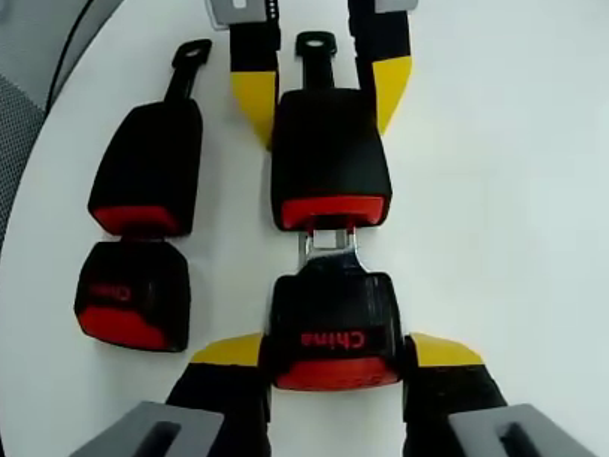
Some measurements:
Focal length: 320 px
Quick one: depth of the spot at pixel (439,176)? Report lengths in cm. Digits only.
17.0

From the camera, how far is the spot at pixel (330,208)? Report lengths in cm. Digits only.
13.1

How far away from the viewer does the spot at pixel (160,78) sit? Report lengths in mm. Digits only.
201

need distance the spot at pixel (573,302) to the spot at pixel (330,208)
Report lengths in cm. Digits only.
16.3

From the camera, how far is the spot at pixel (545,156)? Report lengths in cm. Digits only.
17.4

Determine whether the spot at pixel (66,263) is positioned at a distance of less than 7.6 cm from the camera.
no

